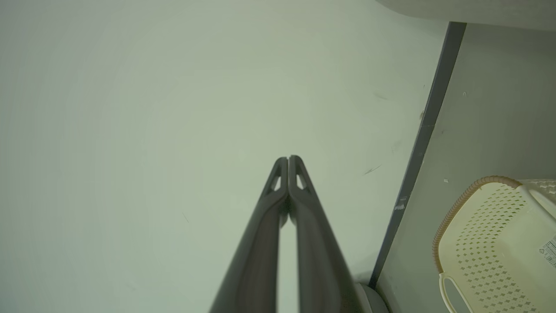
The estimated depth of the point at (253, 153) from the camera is 626 millimeters.
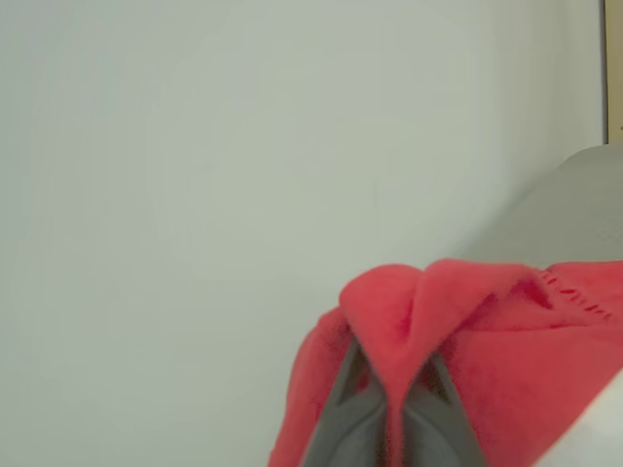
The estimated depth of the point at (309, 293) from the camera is 637 millimeters.
